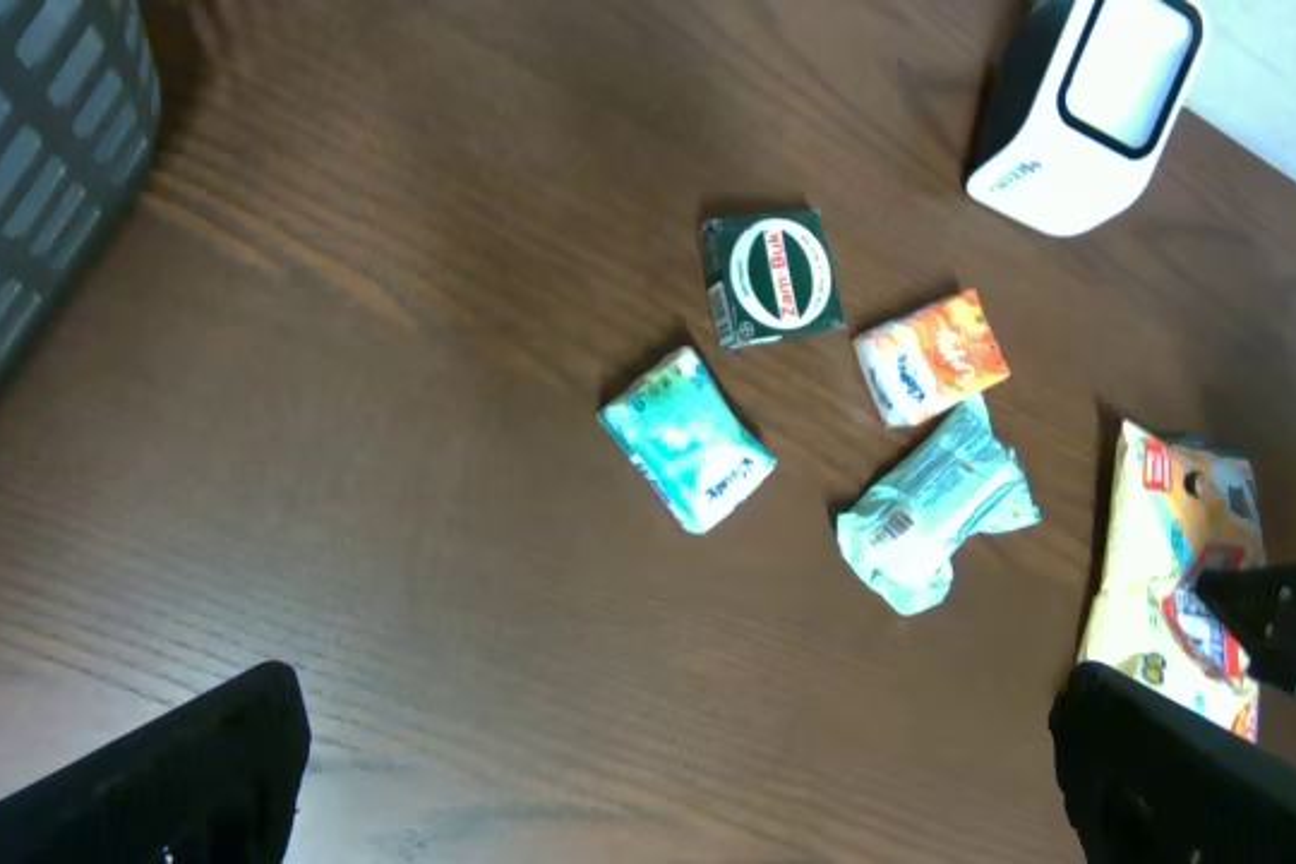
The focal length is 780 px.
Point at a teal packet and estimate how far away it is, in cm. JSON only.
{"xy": [702, 459], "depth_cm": 36.0}
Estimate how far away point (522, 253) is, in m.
0.370
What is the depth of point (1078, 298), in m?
0.492
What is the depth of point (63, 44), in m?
0.215
